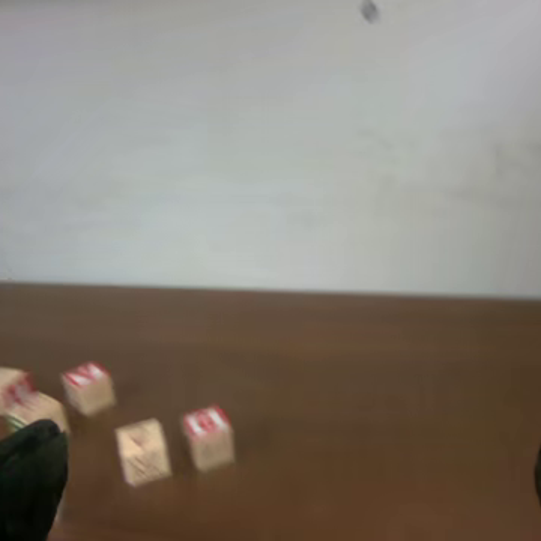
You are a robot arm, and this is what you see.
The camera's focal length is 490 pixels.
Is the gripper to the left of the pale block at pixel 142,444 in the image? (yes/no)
no
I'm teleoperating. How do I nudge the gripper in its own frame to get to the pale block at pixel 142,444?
left 4.5in, down 7.5in, forward 7.7in
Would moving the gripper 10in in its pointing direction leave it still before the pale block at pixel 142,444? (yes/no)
no
